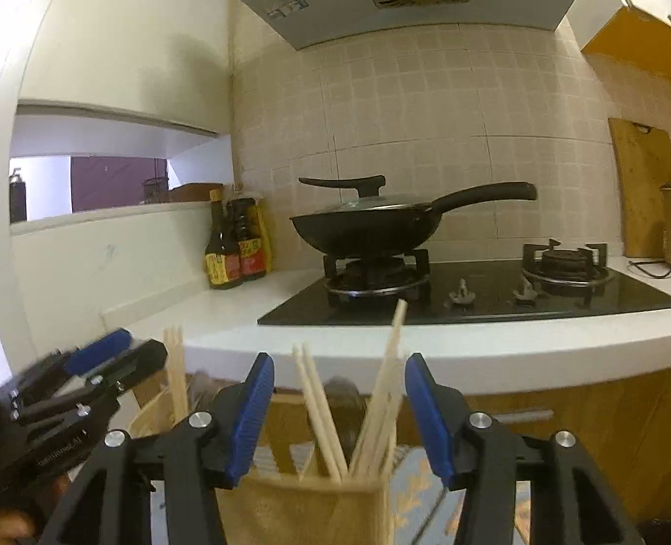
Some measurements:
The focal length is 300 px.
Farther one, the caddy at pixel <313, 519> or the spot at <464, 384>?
Between the caddy at pixel <313, 519> and the spot at <464, 384>, the object deeper in the scene is the spot at <464, 384>.

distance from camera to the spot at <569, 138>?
As far as I can tell, the spot at <569, 138> is 25.6 in from the camera.

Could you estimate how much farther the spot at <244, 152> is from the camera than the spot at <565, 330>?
The additional distance from the camera to the spot at <244, 152>, beyond the spot at <565, 330>, is 27.0 in.

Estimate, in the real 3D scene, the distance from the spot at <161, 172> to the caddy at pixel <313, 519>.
Measured point to point, the spot at <161, 172> and the caddy at pixel <313, 519> are 53.4 in apart.

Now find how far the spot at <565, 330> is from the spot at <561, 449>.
The estimated distance from the spot at <565, 330> to the spot at <561, 449> is 13.0 in.

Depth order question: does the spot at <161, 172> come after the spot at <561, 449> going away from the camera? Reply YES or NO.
YES

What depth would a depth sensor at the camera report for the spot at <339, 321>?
The camera is separated from the spot at <339, 321> by 17.2 in.

